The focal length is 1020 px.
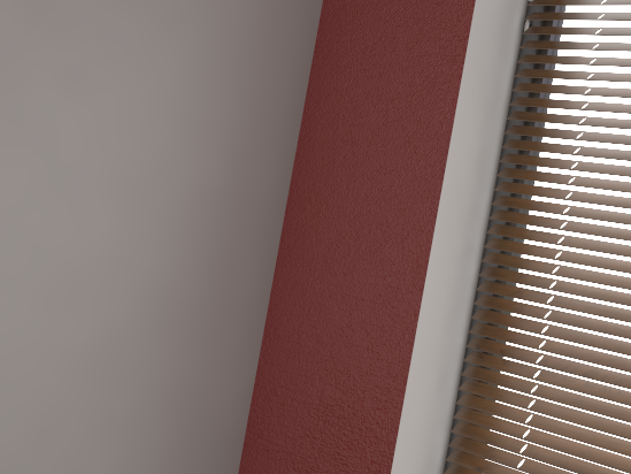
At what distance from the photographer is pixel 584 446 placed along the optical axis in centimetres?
222

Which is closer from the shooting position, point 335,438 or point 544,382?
point 544,382

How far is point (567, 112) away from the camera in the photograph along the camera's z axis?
241cm

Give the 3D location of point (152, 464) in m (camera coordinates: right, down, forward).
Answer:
(-0.39, 0.55, 2.51)

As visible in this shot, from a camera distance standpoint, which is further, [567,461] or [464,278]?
[464,278]

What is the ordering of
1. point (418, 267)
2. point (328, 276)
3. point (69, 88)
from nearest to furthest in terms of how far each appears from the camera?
point (69, 88), point (418, 267), point (328, 276)

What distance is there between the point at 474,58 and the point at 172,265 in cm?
86

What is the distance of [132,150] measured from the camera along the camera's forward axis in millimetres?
2342

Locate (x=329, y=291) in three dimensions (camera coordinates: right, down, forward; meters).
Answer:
(0.04, 0.14, 2.56)

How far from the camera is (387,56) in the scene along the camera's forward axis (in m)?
2.50

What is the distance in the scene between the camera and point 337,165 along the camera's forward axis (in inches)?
102

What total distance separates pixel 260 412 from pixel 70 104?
3.10 ft

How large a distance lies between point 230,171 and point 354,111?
0.34 m

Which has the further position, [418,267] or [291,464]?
[291,464]

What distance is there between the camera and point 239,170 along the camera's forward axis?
8.43 ft

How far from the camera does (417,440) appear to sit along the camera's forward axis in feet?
7.91

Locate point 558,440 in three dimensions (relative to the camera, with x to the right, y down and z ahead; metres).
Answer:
(0.55, 0.46, 2.27)

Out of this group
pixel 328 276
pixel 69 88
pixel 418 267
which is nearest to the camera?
pixel 69 88

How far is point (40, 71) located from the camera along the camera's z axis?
2.16 m

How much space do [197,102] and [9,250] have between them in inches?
22.1

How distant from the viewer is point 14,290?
2.19m

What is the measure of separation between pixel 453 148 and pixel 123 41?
77 cm

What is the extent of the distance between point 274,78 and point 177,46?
305 millimetres
